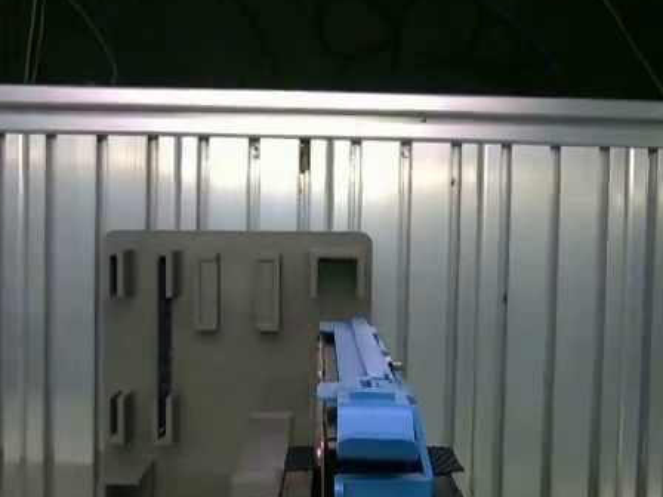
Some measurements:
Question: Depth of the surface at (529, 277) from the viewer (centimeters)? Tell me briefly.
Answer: About 47.2cm.

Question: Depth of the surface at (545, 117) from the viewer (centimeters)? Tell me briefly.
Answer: About 46.8cm.

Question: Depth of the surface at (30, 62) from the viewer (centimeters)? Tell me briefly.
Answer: About 127.9cm.

